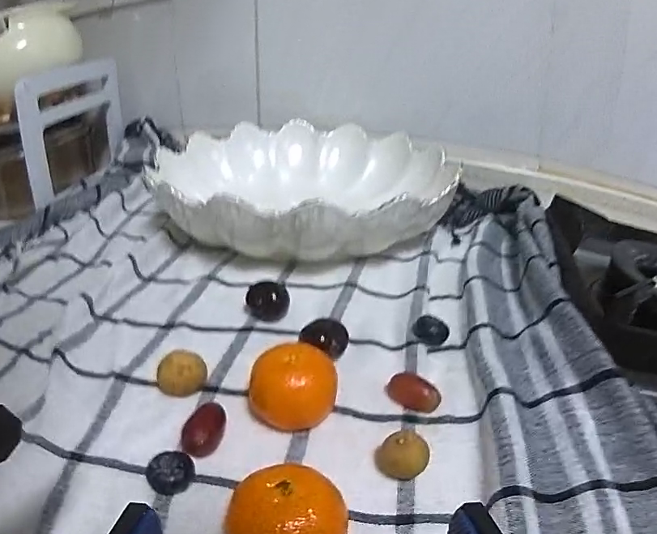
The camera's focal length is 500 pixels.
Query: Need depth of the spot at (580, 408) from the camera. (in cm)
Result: The depth is 23 centimetres.
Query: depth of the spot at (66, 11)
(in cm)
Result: Estimated at 49 centimetres.
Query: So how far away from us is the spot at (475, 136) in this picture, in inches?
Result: 22 inches, roughly.
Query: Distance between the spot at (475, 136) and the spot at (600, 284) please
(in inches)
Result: I'd say 10 inches.
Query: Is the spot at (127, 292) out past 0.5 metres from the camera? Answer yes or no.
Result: No.
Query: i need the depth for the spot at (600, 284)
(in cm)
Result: About 37 centimetres from the camera.
